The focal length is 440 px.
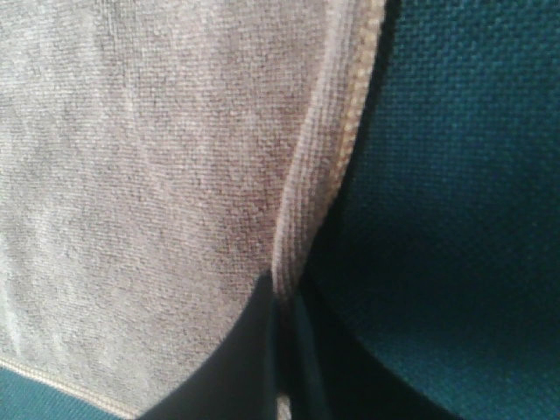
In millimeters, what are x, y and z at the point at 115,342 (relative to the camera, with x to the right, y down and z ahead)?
(-59, 53, 159)

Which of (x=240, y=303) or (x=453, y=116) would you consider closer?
(x=453, y=116)

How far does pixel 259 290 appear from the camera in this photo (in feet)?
0.347

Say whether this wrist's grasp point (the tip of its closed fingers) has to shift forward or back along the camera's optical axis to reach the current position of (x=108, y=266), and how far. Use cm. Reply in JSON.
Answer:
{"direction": "forward", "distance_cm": 2.8}

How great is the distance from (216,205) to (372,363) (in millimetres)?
62

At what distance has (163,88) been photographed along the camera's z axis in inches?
4.62

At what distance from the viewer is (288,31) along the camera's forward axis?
99mm

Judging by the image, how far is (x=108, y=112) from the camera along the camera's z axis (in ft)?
0.420

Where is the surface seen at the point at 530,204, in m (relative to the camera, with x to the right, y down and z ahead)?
(0.050, 0.002, 0.089)

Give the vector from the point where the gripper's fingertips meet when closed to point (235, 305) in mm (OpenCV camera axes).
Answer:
(-13, 2, 9)

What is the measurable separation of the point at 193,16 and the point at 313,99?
1.44 inches

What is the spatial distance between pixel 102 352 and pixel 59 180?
2.60 inches

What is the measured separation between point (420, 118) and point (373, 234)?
0.029 metres

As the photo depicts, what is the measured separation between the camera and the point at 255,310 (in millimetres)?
95

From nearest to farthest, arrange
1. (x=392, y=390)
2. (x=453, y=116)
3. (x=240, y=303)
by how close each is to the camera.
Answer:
(x=392, y=390) < (x=453, y=116) < (x=240, y=303)

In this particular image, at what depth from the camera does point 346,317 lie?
11.4cm

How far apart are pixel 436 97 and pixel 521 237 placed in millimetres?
34

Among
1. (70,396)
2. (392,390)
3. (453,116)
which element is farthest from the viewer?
(70,396)

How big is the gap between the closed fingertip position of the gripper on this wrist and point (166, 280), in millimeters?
41

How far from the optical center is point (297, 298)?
0.101 m

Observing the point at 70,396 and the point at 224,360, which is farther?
the point at 70,396

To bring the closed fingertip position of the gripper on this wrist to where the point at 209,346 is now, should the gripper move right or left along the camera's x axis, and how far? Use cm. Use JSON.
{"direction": "left", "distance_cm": 2.3}

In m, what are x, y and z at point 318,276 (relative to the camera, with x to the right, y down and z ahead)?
(0.010, 0.021, 0.114)

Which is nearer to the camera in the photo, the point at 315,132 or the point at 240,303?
the point at 315,132

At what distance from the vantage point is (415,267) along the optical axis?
103 millimetres

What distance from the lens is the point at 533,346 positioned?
0.320ft

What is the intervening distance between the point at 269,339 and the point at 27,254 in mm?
123
